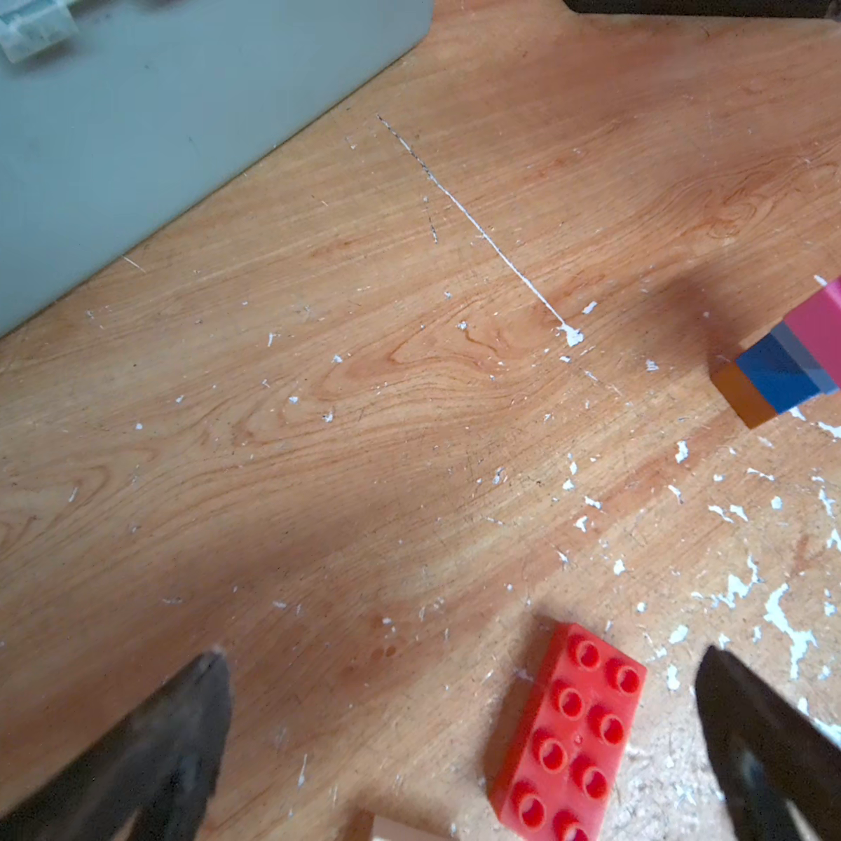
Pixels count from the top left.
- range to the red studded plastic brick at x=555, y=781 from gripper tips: 100 mm.
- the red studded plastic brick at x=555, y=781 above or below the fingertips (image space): Below.
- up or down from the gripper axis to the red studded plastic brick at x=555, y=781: Down.
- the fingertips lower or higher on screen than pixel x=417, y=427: Lower.
